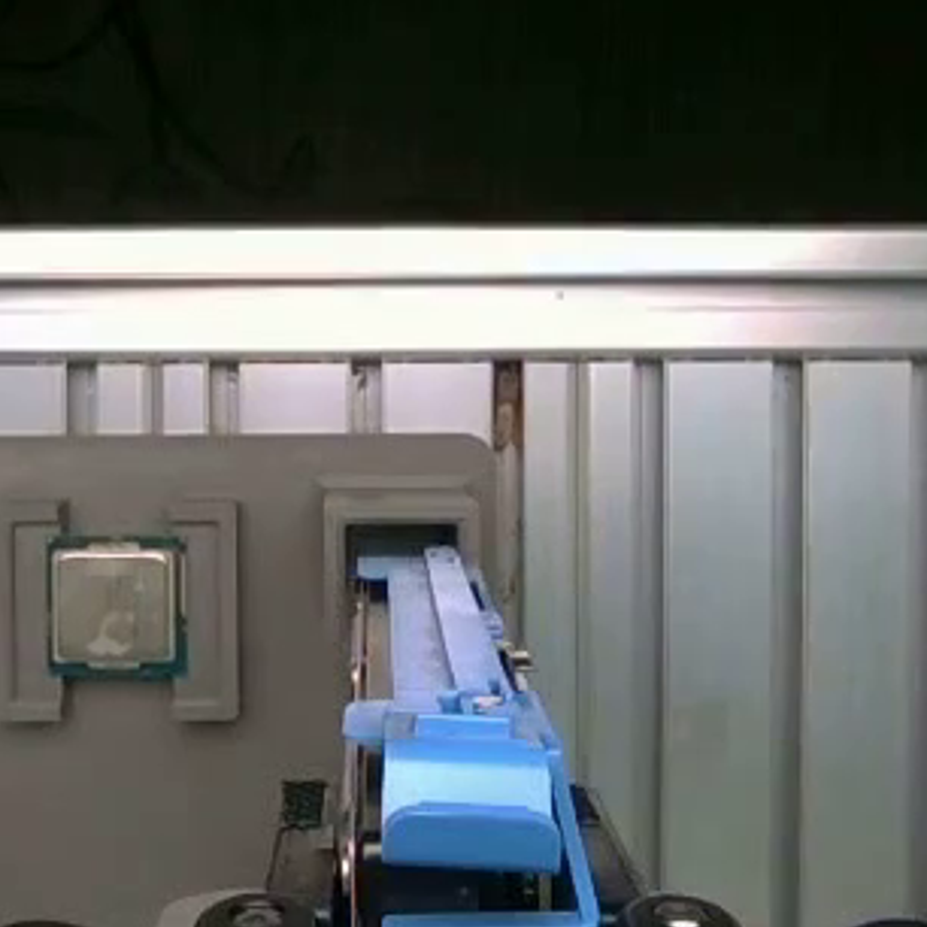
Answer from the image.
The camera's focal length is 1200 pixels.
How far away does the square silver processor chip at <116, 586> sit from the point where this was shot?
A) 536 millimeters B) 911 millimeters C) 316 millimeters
C
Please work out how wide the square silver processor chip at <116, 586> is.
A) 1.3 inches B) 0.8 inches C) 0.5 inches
A
